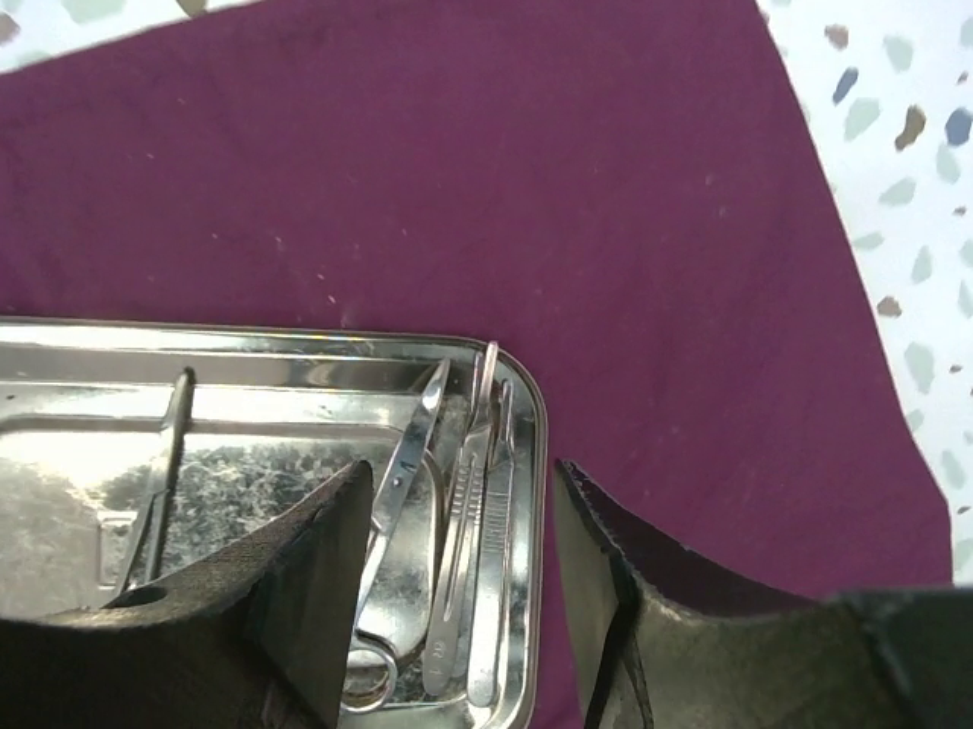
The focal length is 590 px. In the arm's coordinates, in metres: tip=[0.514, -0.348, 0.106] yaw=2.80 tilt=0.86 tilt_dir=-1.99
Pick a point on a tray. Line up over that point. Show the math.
Tray: at (292, 406)
Going straight down, the gripper lands at: (453, 437)
Offset right in the picture ~ -0.059 m
Offset up in the picture ~ 0.012 m
Picture right, in the arm's axes = (cos(yaw), sin(yaw)) = (cos(2.80), sin(2.80)) = (-0.942, 0.335)
Picture up, in the arm's axes = (-sin(yaw), cos(yaw)) = (-0.335, -0.942)
Move = offset right * picture right + offset up * picture up = -0.059 * (-0.942, 0.335) + 0.012 * (-0.335, -0.942) = (0.052, -0.031) m
New position = tip + move = (0.514, -0.348) + (0.052, -0.031) = (0.566, -0.379) m
Length of the move = sqrt(0.052**2 + (-0.031)**2) = 0.061 m
Lined up before moving (within 0.02 m)? 0.061 >= 0.02, so no
